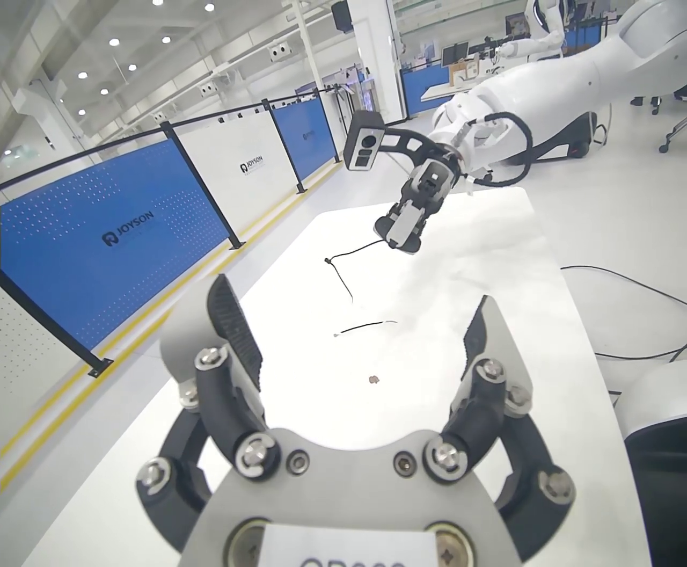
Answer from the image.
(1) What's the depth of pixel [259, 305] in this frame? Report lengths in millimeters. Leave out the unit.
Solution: 522
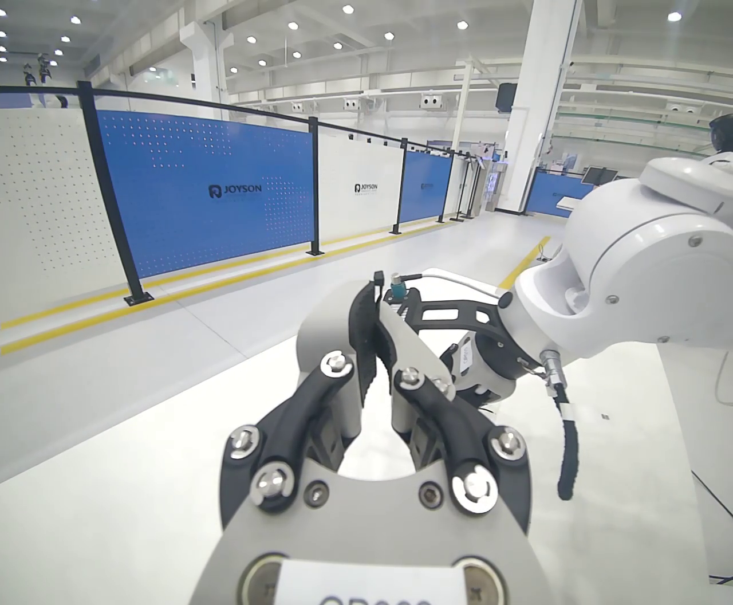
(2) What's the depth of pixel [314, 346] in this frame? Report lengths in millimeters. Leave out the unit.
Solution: 103
